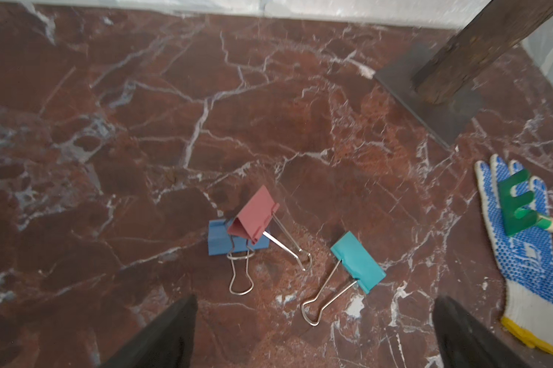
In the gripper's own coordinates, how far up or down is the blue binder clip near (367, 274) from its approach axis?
Down: 10.0cm
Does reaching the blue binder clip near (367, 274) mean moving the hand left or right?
right
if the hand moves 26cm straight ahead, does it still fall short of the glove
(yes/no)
No
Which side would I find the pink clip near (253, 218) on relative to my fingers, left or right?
left
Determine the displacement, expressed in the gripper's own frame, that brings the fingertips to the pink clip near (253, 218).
Left: 4.9cm, then down: 4.1cm, then forward: 10.6cm
